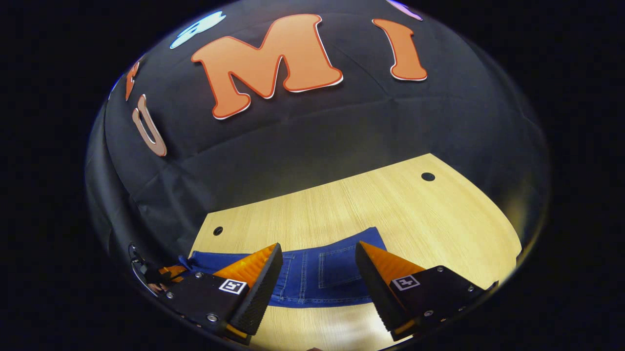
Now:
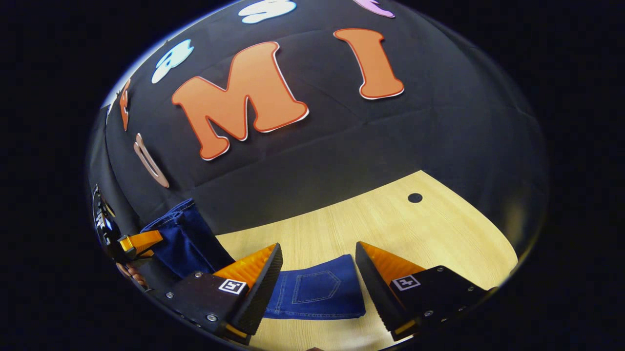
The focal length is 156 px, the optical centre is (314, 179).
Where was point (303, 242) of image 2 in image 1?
[318, 216]
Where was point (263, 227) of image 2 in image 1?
[270, 202]
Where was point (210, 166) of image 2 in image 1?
[221, 127]
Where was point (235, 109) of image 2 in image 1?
[266, 67]
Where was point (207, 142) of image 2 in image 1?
[225, 98]
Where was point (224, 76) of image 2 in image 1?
[260, 36]
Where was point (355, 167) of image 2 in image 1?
[375, 141]
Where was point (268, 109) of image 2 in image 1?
[302, 70]
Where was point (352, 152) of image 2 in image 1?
[375, 125]
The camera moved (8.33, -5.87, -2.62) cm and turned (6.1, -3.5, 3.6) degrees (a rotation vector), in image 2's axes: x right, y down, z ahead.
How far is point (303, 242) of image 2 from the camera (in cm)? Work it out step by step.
Match in image 1: (318, 216)
Lens distortion: too large to triangulate
Depth by eye ≈ 46.0 cm
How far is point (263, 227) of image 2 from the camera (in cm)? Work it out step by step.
Match in image 1: (270, 202)
Lens distortion: too large to triangulate
Depth by eye ≈ 59.5 cm
